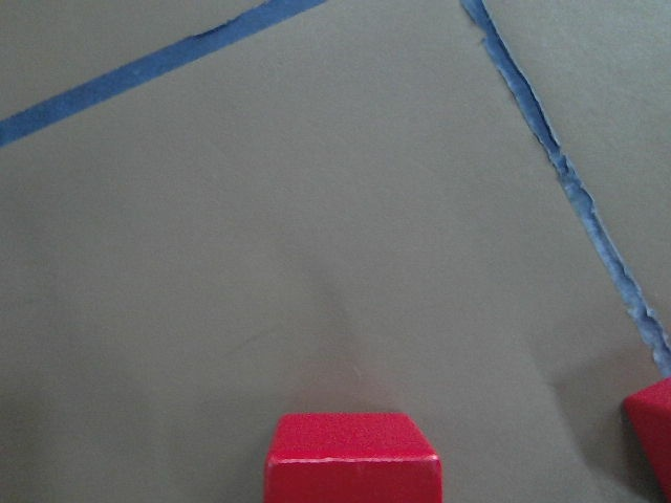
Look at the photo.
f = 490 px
Q1. what is distance of the spot at pixel [304, 163] to the camera
No need to be exact.
A1. approx. 194mm

Q2. is the camera less than 300mm away from the spot at pixel [243, 194]
(Y/N)
A2. Y

Q3. From this vantage point, how far off is the spot at pixel [548, 224]? No need to be exact.
A3. approx. 195mm

Q4. Depth of the spot at pixel [543, 105] from the viewer? No need to be exact.
A4. approx. 200mm

Q5. camera to the spot at pixel [35, 137] distance pls
No need to be exact.
A5. approx. 191mm

